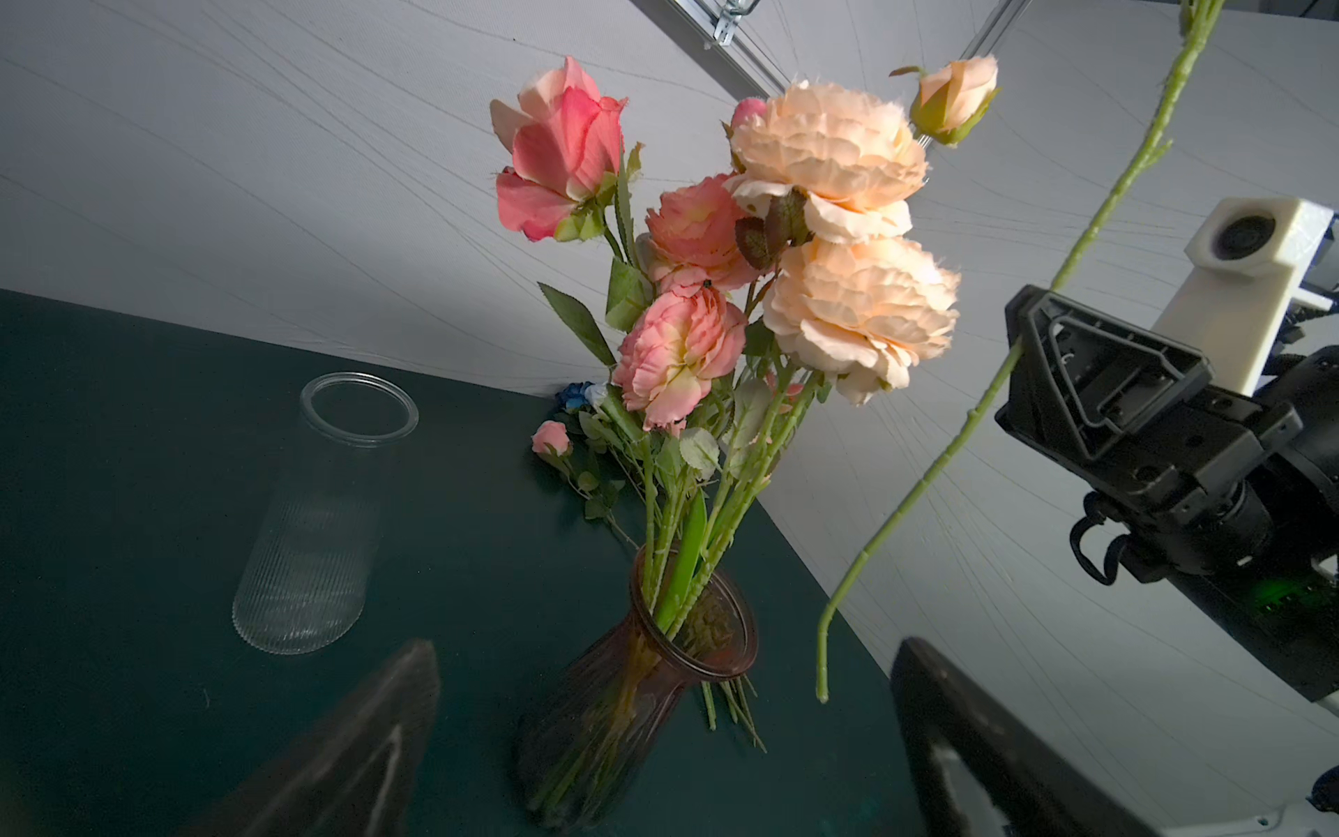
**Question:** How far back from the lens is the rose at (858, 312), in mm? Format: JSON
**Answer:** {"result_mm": 174}

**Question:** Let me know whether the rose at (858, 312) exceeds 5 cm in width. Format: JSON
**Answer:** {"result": true}

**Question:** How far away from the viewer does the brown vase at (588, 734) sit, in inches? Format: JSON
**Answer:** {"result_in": 12.8}

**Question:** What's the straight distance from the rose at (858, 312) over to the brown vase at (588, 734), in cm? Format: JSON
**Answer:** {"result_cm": 31.3}

